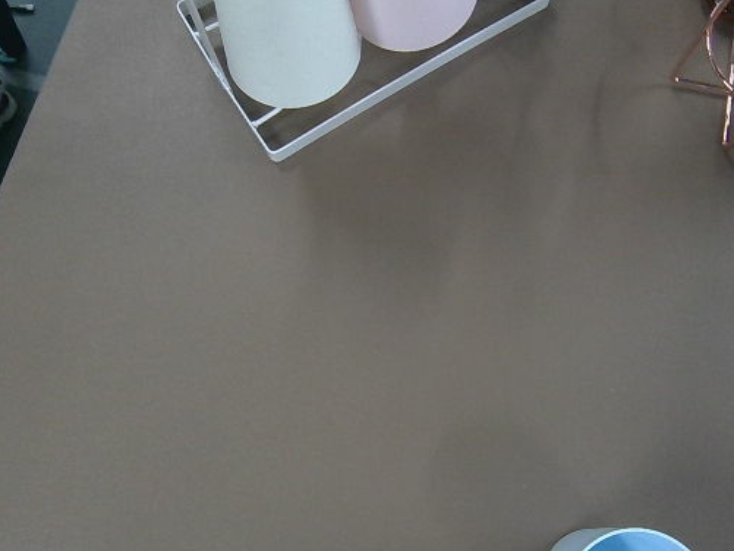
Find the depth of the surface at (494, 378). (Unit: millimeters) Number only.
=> 421
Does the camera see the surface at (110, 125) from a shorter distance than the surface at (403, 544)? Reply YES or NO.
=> NO.
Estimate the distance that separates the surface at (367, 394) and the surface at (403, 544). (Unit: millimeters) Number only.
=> 91
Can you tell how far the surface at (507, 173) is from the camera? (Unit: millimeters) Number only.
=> 456
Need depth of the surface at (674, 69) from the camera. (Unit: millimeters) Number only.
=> 464
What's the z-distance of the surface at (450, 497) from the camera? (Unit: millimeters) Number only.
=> 404
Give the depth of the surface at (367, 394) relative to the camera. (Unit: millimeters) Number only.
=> 421
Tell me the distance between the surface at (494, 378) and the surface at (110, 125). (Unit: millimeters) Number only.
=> 305
